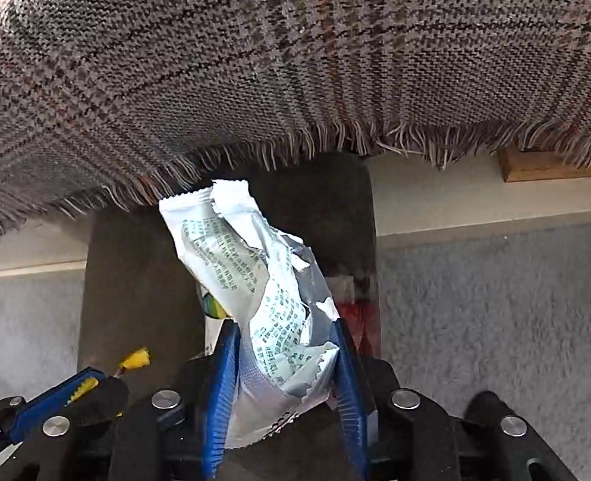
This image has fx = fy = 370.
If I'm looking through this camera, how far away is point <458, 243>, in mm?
Depth: 375 millimeters.

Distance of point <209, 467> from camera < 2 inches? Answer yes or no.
no

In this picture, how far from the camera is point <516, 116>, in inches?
5.7 inches from the camera.

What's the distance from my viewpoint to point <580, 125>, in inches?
The depth is 5.3 inches.

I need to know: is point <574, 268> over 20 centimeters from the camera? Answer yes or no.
yes

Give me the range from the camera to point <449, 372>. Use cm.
I'd estimate 34.7 centimeters.

